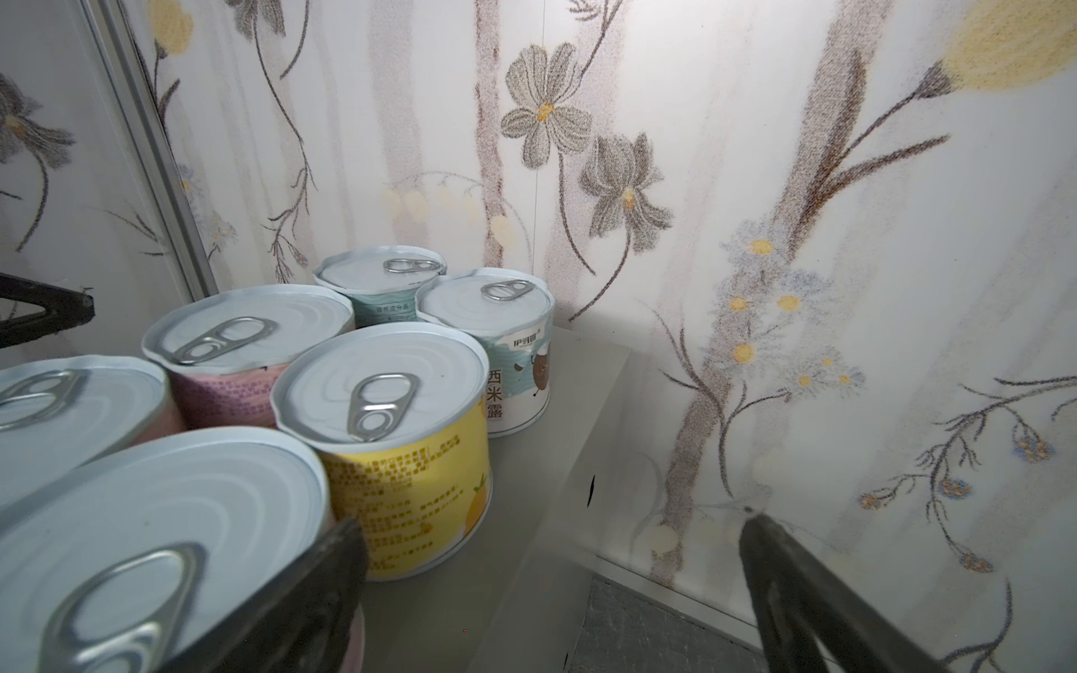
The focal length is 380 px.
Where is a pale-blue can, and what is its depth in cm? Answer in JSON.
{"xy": [516, 373], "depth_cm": 19.0}
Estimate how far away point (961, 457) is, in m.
0.338
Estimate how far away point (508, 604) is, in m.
0.140
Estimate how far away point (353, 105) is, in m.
0.436
